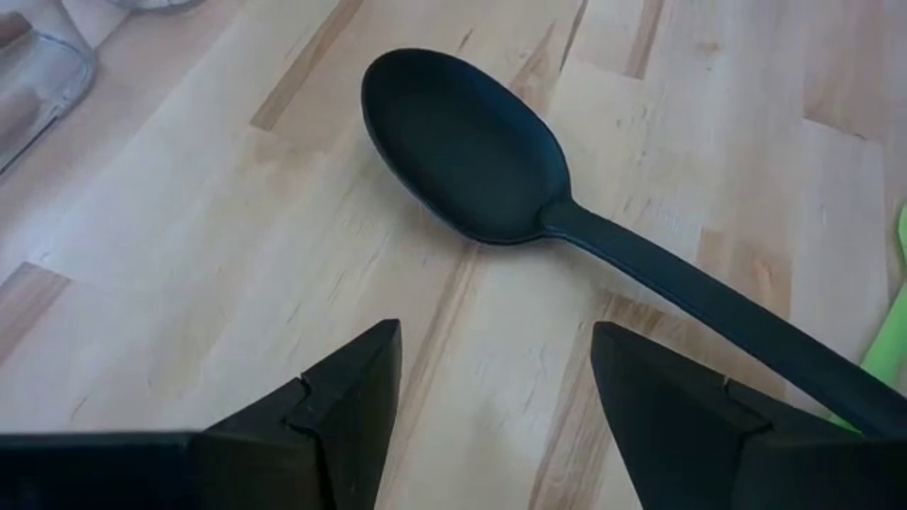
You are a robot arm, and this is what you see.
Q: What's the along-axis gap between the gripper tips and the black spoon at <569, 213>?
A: about 3.7 in
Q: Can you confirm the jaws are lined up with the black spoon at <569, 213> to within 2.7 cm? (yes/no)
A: no
